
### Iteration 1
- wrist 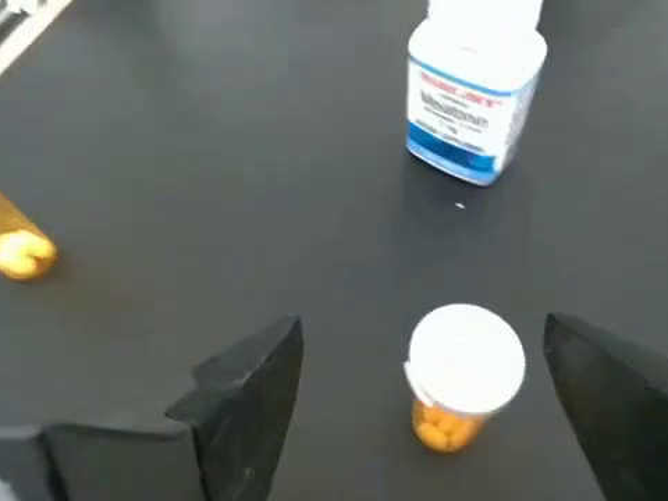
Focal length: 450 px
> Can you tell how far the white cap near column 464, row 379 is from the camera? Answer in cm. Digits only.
10.3
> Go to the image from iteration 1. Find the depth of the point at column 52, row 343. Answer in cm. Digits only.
19.0

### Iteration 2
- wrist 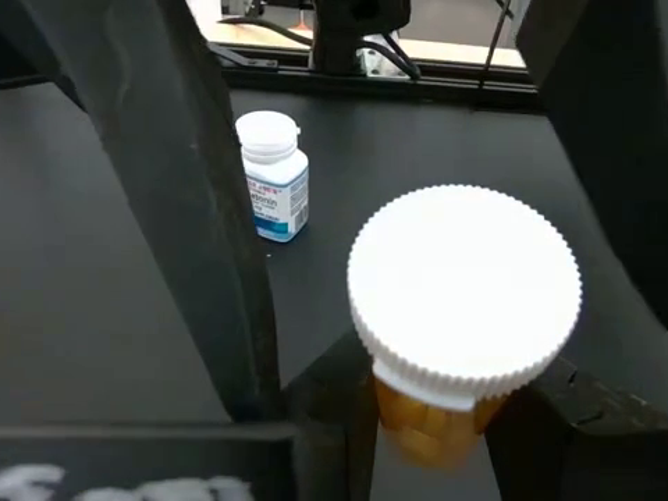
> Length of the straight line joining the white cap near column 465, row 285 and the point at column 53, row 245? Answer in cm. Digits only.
34.6
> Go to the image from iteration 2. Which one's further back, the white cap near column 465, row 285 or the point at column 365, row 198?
point at column 365, row 198
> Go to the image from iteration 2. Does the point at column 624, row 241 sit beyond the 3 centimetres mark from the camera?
Yes

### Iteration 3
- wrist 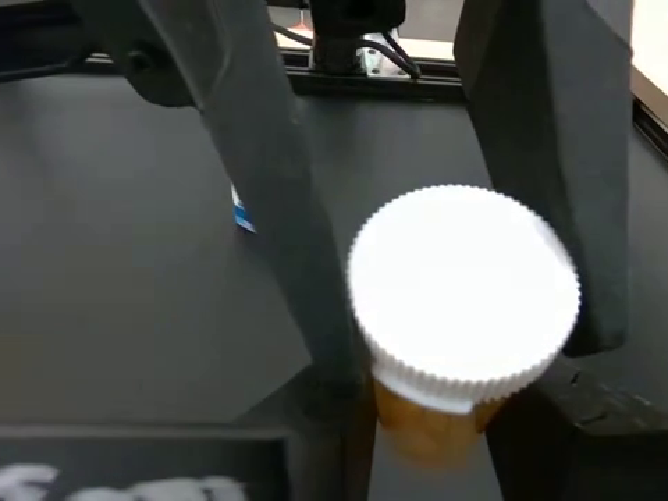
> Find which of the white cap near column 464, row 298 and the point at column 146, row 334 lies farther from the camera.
point at column 146, row 334

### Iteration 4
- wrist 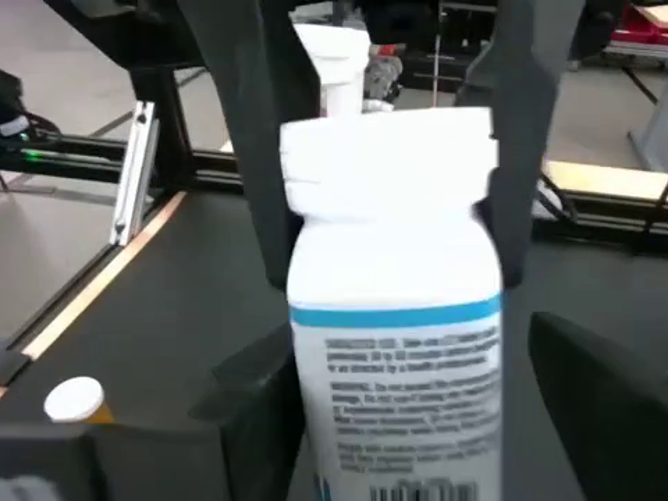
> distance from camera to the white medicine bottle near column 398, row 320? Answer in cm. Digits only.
7.2
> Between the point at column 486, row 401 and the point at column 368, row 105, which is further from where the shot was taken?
point at column 368, row 105
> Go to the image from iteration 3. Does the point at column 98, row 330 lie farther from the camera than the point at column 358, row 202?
No
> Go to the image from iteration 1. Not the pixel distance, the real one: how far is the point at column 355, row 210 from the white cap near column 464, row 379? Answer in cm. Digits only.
11.9

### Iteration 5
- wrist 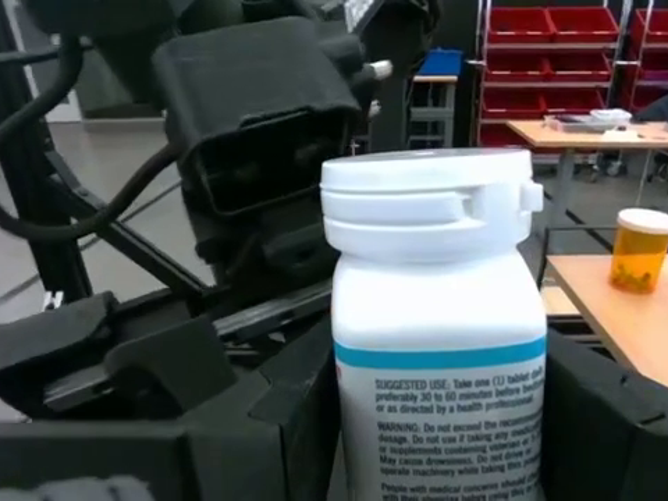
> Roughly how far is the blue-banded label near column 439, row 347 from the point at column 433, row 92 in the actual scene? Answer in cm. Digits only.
447.2
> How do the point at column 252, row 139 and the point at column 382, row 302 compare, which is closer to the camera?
point at column 382, row 302
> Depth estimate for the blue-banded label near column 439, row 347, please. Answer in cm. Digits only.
7.0

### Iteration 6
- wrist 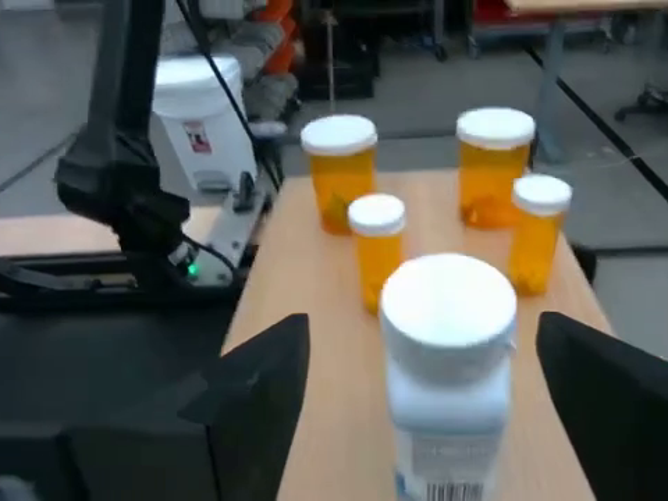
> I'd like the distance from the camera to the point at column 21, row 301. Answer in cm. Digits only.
49.9
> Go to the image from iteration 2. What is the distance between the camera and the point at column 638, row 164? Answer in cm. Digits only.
5.7
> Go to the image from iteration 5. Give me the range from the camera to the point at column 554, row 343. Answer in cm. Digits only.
8.1
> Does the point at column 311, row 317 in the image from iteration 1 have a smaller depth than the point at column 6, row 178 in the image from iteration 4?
Yes
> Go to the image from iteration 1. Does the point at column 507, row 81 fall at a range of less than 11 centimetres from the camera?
No
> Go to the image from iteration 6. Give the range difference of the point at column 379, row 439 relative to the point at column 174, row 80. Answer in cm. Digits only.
-189.4
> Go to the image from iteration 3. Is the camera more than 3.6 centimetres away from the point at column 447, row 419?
Yes
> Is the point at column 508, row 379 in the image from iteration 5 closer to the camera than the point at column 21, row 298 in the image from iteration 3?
Yes
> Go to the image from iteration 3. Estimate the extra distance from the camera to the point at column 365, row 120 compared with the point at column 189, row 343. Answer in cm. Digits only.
19.1
